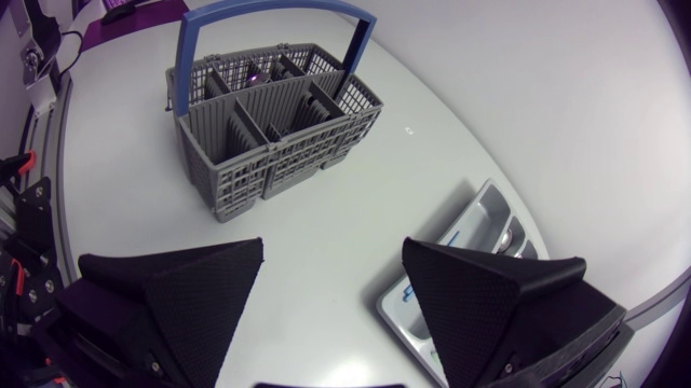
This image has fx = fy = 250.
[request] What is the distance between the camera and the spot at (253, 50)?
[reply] Roughly 10 in.
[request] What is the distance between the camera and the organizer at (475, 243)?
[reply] Roughly 15 in.
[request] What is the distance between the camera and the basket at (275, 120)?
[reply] Roughly 12 in.
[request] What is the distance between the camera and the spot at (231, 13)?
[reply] Roughly 5 in.
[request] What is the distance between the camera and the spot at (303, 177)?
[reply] Roughly 13 in.
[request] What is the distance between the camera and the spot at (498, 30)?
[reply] Roughly 18 in.
